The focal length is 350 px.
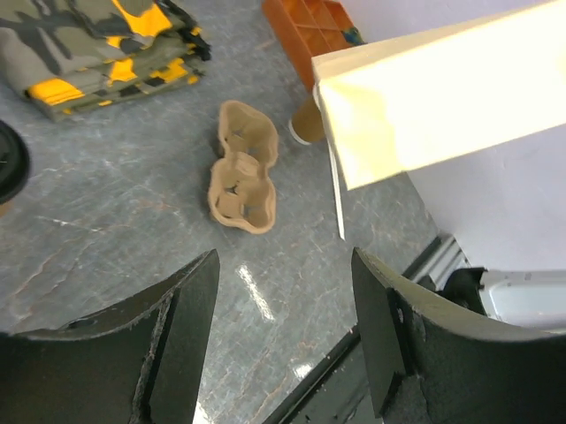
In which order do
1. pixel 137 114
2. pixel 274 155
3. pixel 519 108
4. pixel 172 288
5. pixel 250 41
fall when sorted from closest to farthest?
1. pixel 172 288
2. pixel 519 108
3. pixel 137 114
4. pixel 274 155
5. pixel 250 41

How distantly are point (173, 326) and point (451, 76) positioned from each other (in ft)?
0.99

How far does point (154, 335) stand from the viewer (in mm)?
78

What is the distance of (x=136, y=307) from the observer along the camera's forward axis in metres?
0.09

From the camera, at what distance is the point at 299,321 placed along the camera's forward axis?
1.668 ft

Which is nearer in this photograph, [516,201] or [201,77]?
[201,77]

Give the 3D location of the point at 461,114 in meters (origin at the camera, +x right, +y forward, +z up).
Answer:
(0.156, 0.310, 0.089)

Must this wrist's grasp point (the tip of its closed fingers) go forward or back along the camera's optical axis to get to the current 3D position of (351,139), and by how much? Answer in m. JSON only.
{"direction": "forward", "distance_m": 0.173}

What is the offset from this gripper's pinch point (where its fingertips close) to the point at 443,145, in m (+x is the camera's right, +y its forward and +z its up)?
(0.147, 0.174, 0.082)

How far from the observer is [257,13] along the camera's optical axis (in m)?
0.73

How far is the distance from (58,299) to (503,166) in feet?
2.79

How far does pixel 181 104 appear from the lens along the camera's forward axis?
1.716 feet

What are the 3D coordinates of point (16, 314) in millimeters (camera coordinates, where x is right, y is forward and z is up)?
(-253, 319, -94)

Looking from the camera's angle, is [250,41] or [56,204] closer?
[56,204]

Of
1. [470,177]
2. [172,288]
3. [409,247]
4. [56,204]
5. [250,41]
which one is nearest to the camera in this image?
[172,288]

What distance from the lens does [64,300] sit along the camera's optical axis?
1.131 ft

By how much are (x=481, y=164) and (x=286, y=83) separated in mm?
487

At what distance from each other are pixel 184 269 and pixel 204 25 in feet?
2.06

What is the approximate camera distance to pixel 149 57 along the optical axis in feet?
1.54

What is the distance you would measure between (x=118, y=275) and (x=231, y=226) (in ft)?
0.47

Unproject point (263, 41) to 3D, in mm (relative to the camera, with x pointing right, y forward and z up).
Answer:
(-51, 705, 351)

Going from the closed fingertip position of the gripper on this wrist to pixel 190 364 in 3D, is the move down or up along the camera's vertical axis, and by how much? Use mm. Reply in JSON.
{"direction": "down", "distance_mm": 28}

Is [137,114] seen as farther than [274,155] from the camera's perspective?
No

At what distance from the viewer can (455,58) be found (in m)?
0.29

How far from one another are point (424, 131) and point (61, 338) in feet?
1.06

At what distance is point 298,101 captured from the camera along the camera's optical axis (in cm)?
70.5

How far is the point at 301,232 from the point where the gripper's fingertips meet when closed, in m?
0.43
